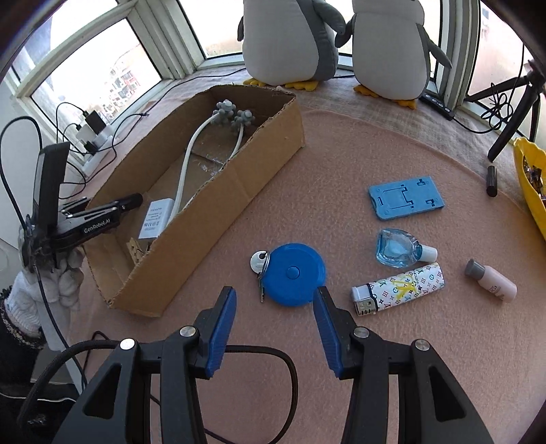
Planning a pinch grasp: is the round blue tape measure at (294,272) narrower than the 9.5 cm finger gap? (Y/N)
Y
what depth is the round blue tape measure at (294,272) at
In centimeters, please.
It's 16.0 cm away.
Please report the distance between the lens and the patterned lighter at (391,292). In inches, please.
Close to 5.5 in.
